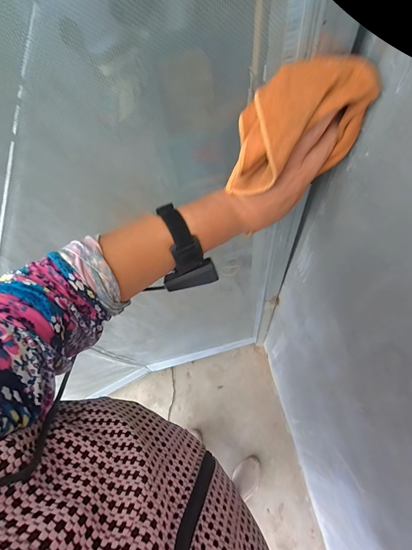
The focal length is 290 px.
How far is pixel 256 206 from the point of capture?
33.4 cm

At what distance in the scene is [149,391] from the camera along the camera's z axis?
1288 mm

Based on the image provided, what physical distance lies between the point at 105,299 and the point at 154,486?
0.17 metres

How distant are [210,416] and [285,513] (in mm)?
419

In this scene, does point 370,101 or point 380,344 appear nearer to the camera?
point 370,101

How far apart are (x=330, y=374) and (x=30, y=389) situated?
1.730ft

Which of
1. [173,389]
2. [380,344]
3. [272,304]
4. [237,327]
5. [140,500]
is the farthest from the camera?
[173,389]

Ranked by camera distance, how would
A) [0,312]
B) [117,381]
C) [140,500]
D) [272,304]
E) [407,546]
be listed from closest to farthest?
[140,500], [0,312], [407,546], [272,304], [117,381]

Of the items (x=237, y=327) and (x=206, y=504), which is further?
(x=237, y=327)

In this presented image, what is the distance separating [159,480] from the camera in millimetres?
223

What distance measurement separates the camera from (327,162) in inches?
12.75

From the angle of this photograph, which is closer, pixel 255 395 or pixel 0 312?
pixel 0 312

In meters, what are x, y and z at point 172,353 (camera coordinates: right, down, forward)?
(-0.128, 0.301, 1.093)

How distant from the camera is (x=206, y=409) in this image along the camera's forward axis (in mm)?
1218

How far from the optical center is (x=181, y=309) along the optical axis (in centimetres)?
73.9

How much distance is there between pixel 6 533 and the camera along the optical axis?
152mm

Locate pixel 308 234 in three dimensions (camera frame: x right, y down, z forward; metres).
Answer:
(0.183, -0.073, 0.511)

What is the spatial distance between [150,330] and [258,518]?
85.3 centimetres

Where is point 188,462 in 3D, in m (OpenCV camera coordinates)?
(-0.017, 0.179, 0.273)

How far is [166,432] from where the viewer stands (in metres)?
0.29

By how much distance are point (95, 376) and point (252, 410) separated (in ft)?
2.13

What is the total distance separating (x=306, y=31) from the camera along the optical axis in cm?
24.7

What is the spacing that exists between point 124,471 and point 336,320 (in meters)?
0.40
